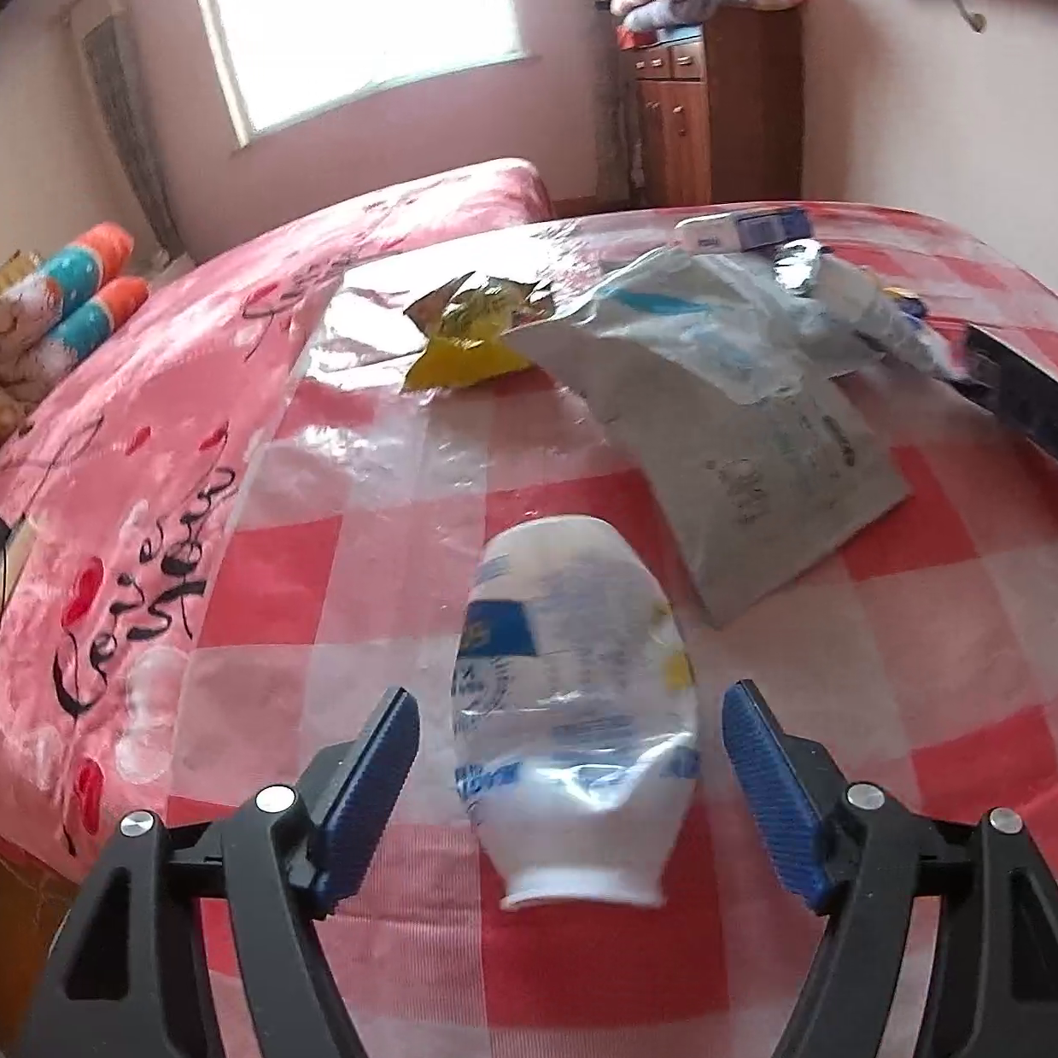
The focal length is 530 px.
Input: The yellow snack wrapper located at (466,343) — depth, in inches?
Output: 8.2 in
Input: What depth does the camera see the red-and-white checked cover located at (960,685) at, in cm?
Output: 11.8 cm
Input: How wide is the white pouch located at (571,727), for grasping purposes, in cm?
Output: 5.5 cm
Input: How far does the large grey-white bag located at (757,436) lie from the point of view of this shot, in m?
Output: 0.143 m
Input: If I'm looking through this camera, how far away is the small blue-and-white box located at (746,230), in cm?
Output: 24.3 cm
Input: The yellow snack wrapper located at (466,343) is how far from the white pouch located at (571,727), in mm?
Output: 169 mm
